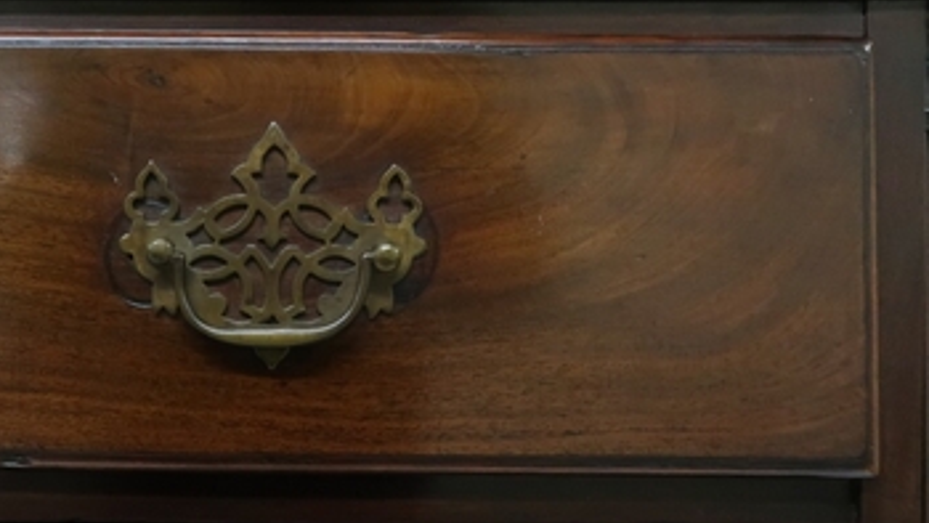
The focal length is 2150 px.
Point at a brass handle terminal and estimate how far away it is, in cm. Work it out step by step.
Location: (272, 253)
Opposite edges: (126, 253), (426, 248)
Apparent size = √((426 − 126)² + (253 − 248)²) = 300 px
True size ≈ 10.5 cm
Depth = focal length × true size ÷ apparent size = 2150 × 10.5 ÷ 300 = 75.2 cm
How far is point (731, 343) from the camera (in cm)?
74.9
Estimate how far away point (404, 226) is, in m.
0.748
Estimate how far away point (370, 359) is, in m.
0.755
